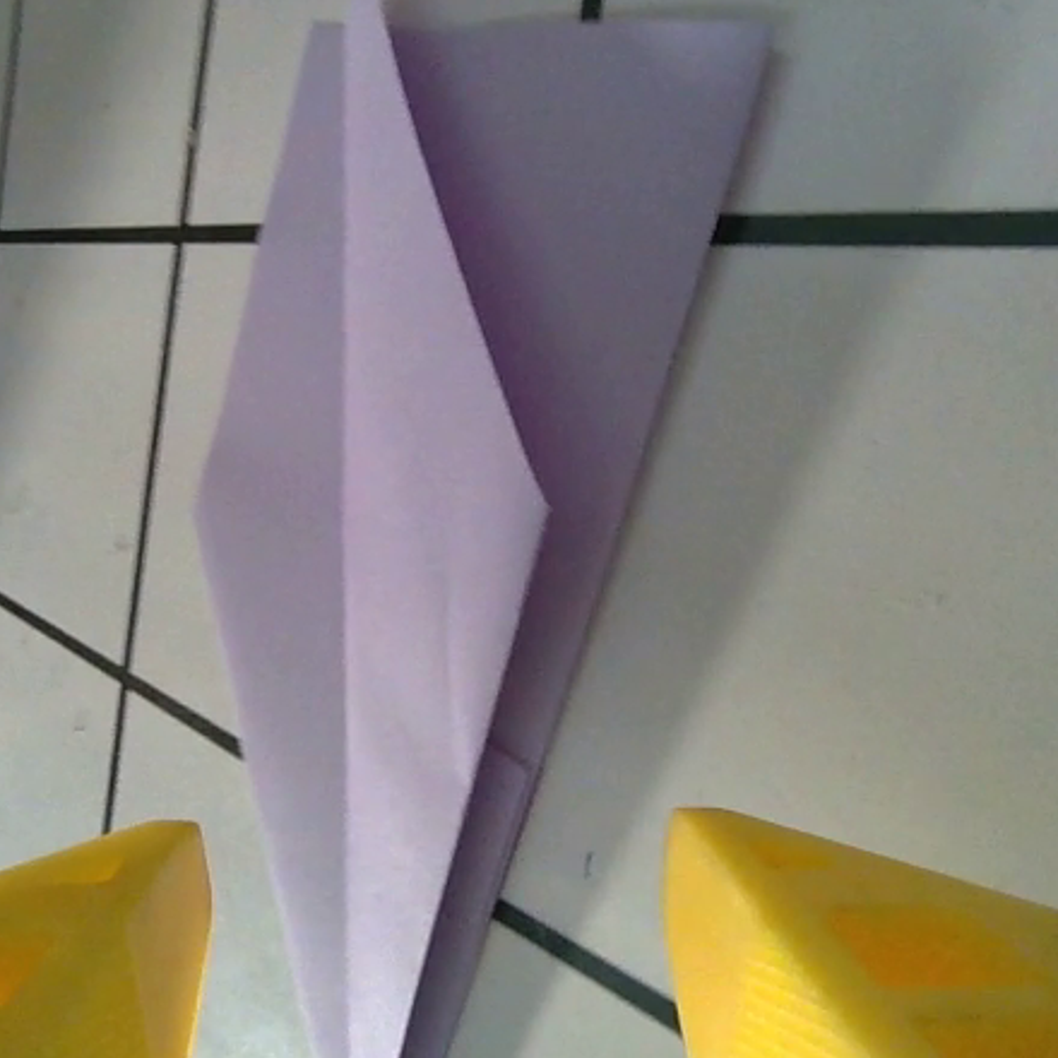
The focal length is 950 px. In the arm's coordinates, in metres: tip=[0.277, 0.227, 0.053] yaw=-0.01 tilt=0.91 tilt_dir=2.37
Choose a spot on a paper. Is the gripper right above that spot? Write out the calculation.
Paper: pixel (496, 198)
Going straight down, the gripper lands at: (658, 800)
Offset right in the image ≈ -0.020 m
Offset up in the image ≈ 0.088 m
Image right, in the arm's axes = (cos(yaw), sin(yaw)) = (cos(-0.01), sin(-0.01)) = (1.000, -0.010)
Image up, in the arm's axes = (-sin(yaw), cos(yaw)) = (0.010, 1.000)
Move = offset right · image right + offset up · image up = -0.020 · (1.000, -0.010) + 0.088 · (0.010, 1.000) = (-0.019, 0.088) m
Target = tip + move = (0.277, 0.227) + (-0.019, 0.088) = (0.258, 0.315) m
Length of the move = √((-0.019)² + 0.088²) = 0.090 m
Lined up (within 0.02 m)? 0.090 ≥ 0.02, so no
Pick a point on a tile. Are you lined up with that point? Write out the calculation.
Tile: pixel (75, 347)
Going straight down, the gripper lands at: (658, 800)
Offset right in the image ≈ -0.154 m
Offset up in the image ≈ 0.093 m
Image right, in the arm's axes = (cos(yaw), sin(yaw)) = (cos(-0.01), sin(-0.01)) = (1.000, -0.010)
Image up, in the arm's axes = (-sin(yaw), cos(yaw)) = (0.010, 1.000)
Move = offset right · image right + offset up · image up = -0.154 · (1.000, -0.010) + 0.093 · (0.010, 1.000) = (-0.153, 0.095) m
Target = tip + move = (0.277, 0.227) + (-0.153, 0.095) = (0.124, 0.322) m
Length of the move = √((-0.153)² + 0.095²) = 0.180 m
Lined up (within 0.02 m)? 0.180 ≥ 0.02, so no
